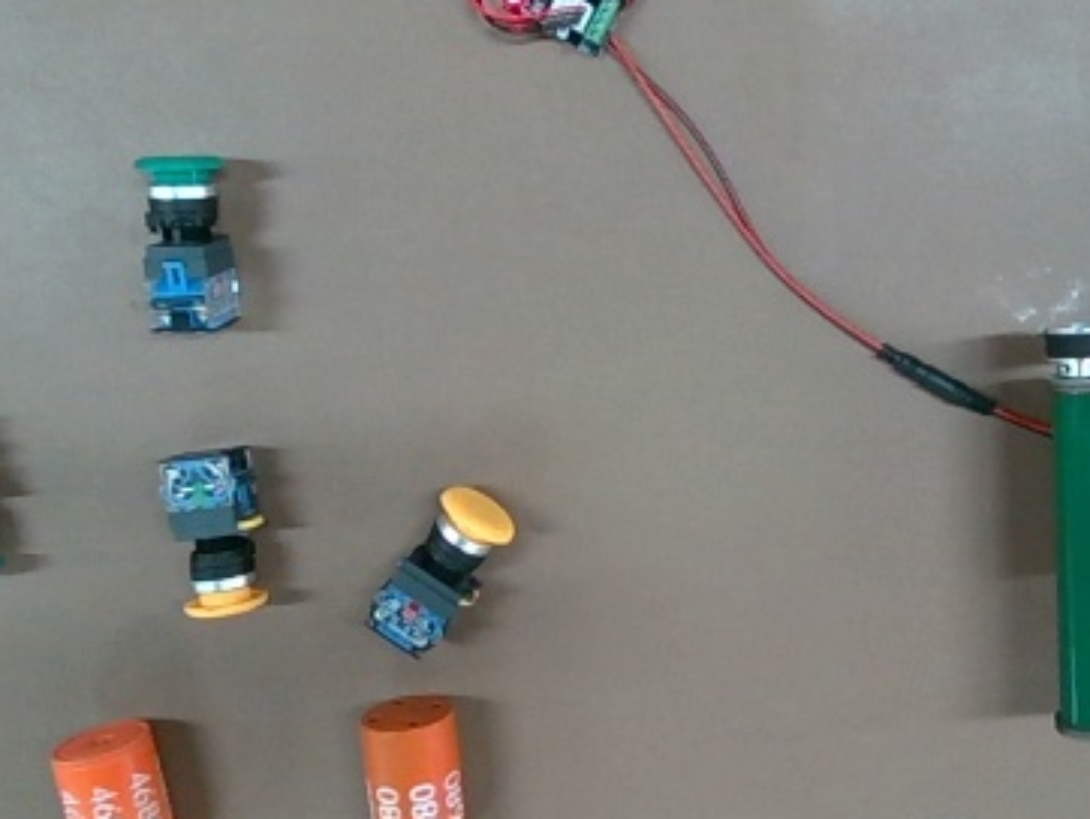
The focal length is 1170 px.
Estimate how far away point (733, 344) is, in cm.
55.1
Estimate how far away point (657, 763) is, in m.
0.588
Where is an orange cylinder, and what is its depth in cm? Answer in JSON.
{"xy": [411, 739], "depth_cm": 54.6}
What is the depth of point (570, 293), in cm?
55.0
